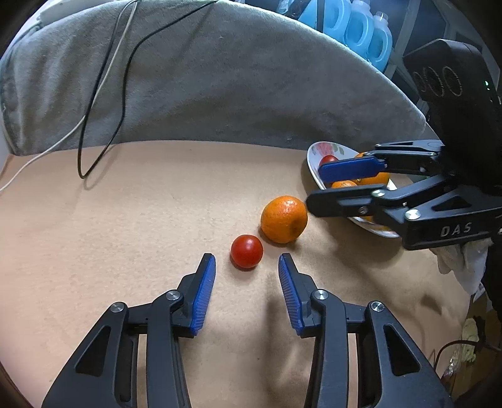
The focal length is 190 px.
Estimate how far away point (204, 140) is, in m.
0.25
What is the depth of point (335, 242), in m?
0.19
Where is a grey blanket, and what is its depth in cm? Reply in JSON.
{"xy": [236, 72], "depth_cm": 18.2}
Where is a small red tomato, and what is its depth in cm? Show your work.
Position in the image: (246, 251)
Opposite edges: (246, 234), (246, 268)
Size in the image = 268 - 234 = 34 px
Real size ≈ 2.5 cm
Depth = focal length · real size / size in the image = 190 · 2.5 / 34 = 14.0 cm
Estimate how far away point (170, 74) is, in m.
0.16
